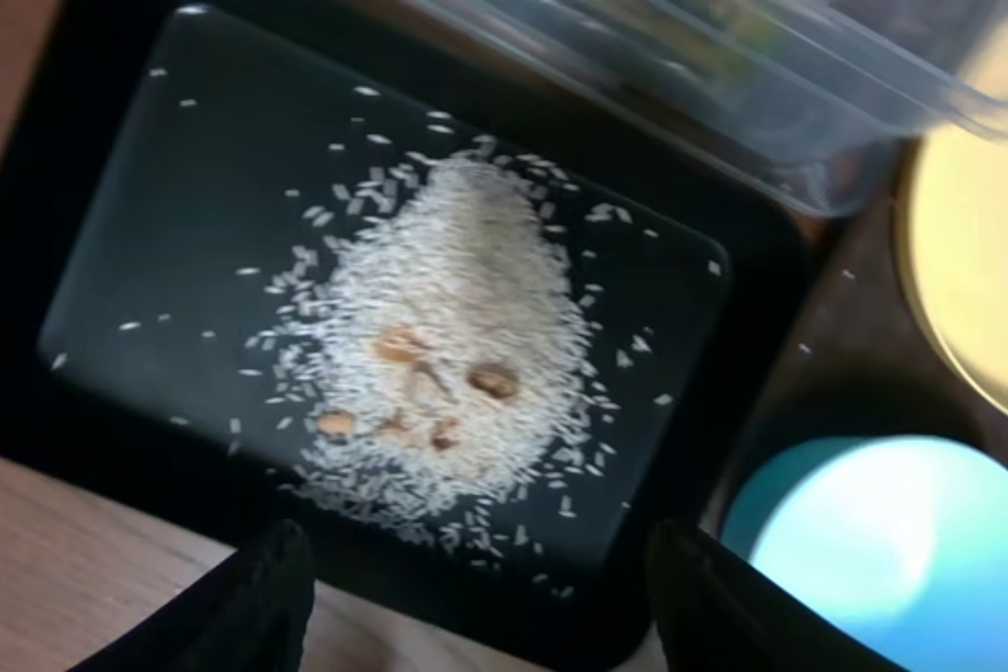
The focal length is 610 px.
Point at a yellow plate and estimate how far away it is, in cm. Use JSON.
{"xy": [982, 204], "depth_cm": 25.5}
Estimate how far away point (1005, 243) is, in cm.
25.7
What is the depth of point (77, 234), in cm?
23.6
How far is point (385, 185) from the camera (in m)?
0.242
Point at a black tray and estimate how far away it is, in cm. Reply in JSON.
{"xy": [49, 422], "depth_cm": 23.3}
